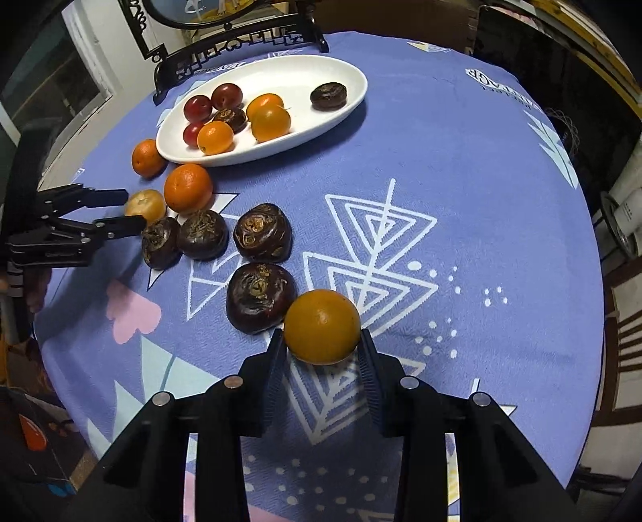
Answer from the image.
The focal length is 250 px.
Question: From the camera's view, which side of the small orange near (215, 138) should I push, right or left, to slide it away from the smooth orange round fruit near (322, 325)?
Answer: right

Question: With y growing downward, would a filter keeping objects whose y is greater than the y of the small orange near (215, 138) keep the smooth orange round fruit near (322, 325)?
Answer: yes

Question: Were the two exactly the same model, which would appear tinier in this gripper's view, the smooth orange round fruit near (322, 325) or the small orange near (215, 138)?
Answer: the small orange

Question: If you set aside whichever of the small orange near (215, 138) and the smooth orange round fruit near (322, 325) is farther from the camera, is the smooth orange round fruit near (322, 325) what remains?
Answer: yes

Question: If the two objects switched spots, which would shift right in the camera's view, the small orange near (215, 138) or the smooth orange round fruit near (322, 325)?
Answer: the small orange

